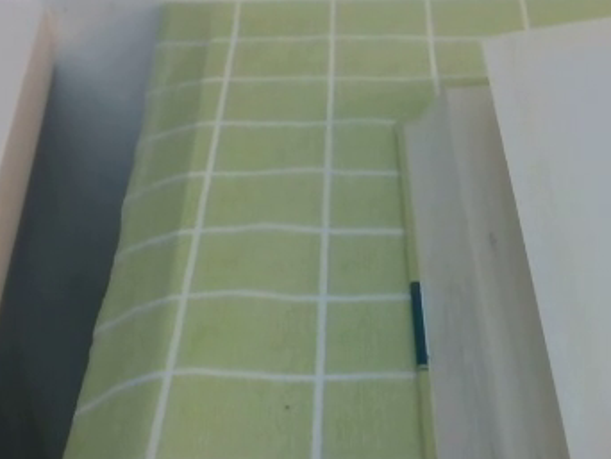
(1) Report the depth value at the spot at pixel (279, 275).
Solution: About 0.389 metres.
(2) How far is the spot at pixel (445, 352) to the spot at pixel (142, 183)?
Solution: About 0.167 metres.
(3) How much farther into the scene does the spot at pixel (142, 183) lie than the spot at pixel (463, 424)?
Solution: About 0.136 metres.
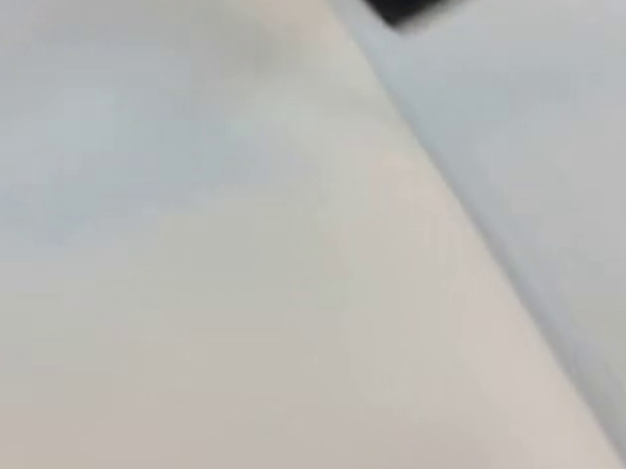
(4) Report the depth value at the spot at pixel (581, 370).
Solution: About 0.229 metres.
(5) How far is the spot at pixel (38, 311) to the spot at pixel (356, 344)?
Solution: About 0.077 metres.
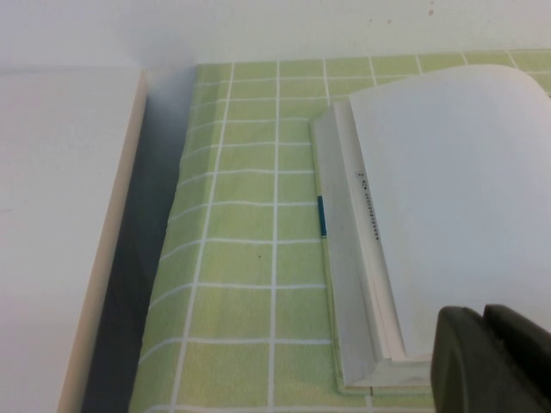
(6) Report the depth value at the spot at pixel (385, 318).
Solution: About 0.273 metres.
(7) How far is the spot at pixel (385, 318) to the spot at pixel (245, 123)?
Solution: About 0.253 metres.
